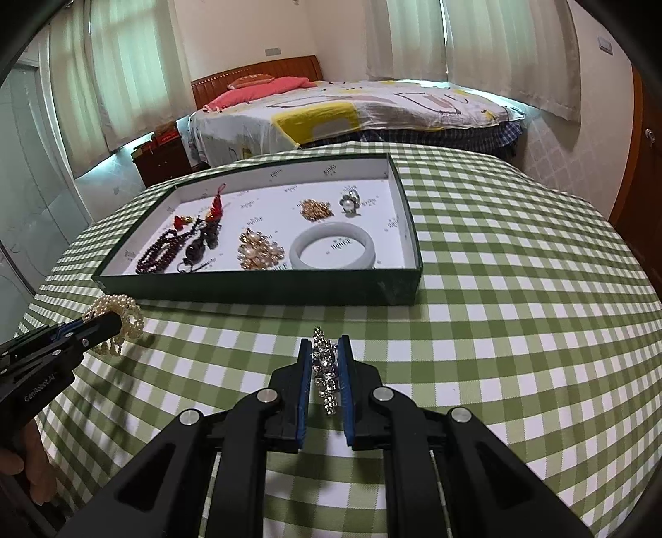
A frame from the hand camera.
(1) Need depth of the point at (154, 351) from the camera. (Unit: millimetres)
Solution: Roughly 164 mm
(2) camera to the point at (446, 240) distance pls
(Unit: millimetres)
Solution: Roughly 207 mm
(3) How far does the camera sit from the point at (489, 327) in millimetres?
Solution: Roughly 143 mm
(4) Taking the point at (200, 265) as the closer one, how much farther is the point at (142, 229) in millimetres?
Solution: Roughly 50 mm
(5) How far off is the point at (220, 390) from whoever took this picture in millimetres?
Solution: Roughly 140 mm
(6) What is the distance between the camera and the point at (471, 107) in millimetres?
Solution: Roughly 780 mm
